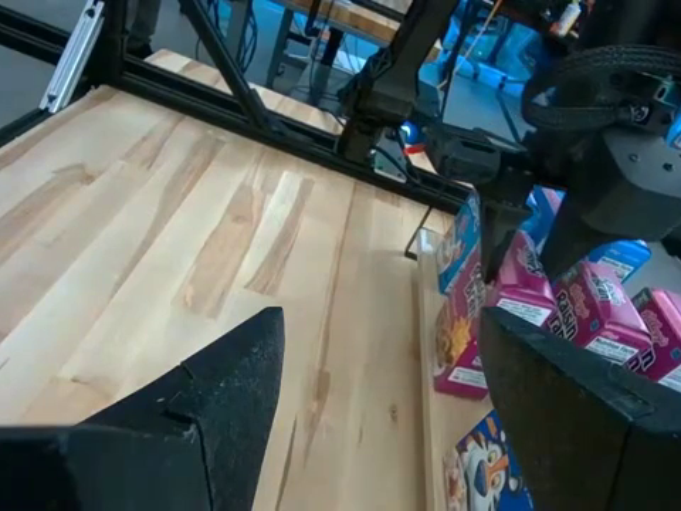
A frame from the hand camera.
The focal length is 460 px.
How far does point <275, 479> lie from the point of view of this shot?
32.9 centimetres.

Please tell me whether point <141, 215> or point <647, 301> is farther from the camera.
Point <141, 215>.

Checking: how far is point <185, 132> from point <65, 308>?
32.4 centimetres.

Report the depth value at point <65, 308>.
37.0 centimetres.

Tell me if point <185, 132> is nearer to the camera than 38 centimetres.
No.

